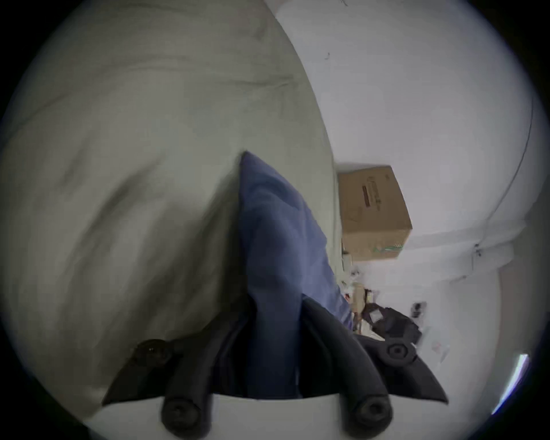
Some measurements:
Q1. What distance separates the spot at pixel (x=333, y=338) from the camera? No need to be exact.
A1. 6 centimetres or so.

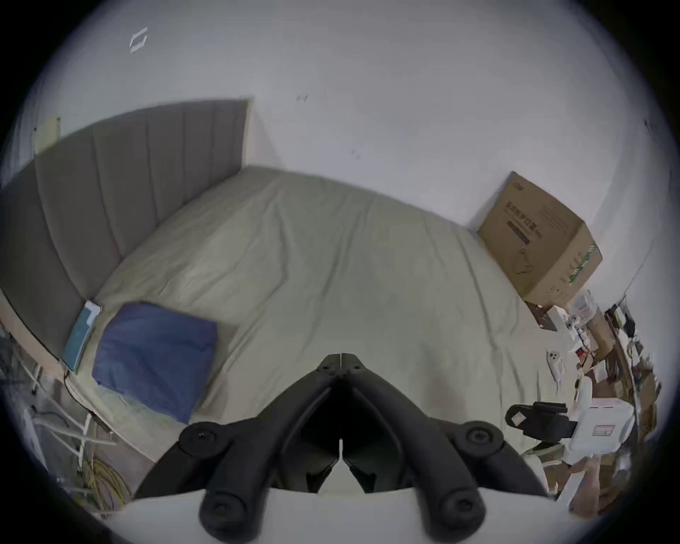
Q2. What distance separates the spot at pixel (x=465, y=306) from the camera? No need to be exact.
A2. 53 centimetres or so.

